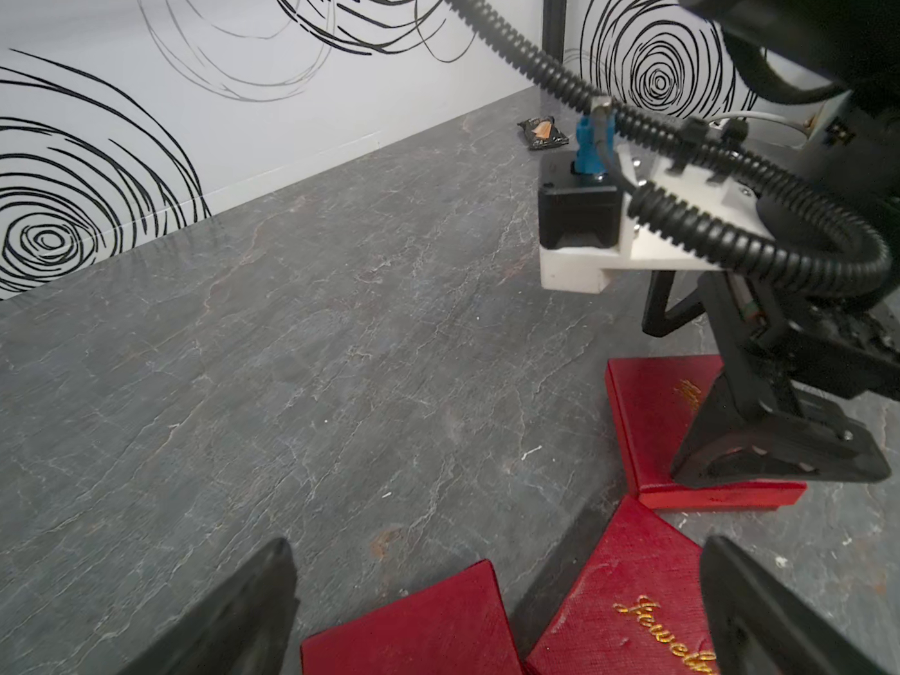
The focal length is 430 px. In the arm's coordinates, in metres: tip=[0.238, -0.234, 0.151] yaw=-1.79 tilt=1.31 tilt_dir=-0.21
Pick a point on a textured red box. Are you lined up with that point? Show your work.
Textured red box: pixel (437, 639)
Spot straight below the gripper: (502, 672)
Gap right in the image ~ -0.027 m
Gap up in the image ~ 0.010 m
Image right, in the arm's axes = (cos(yaw), sin(yaw)) = (cos(-1.79), sin(-1.79)) = (-0.217, -0.976)
Image up, in the arm's axes = (-sin(yaw), cos(yaw)) = (0.976, -0.217)
Move = gap right * image right + gap up * image up = -0.027 * (-0.217, -0.976) + 0.010 * (0.976, -0.217) = (0.016, 0.024) m
Target = tip + move = (0.238, -0.234) + (0.016, 0.024) = (0.254, -0.210) m
Distance to move = sqrt(0.016**2 + 0.024**2) = 0.029 m
Lined up (within 0.02 m)? 0.029 >= 0.02, so no
